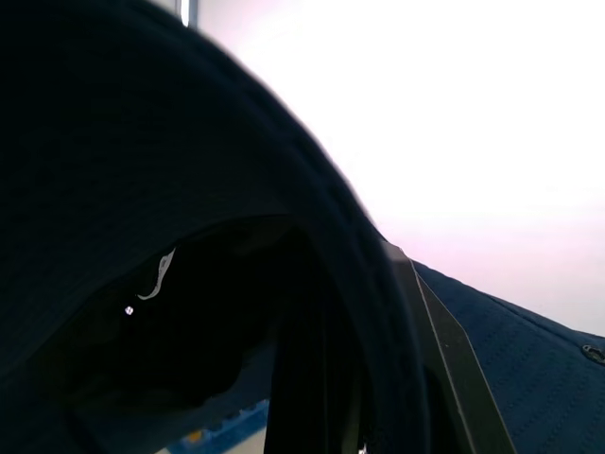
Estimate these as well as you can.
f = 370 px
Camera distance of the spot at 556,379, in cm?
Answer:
9.0 cm
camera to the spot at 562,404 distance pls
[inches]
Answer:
3.4 in
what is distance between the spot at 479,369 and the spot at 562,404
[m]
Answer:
0.044 m
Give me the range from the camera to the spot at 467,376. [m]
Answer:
0.060 m
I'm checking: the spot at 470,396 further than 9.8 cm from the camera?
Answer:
no
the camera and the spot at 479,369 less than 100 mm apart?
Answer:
yes
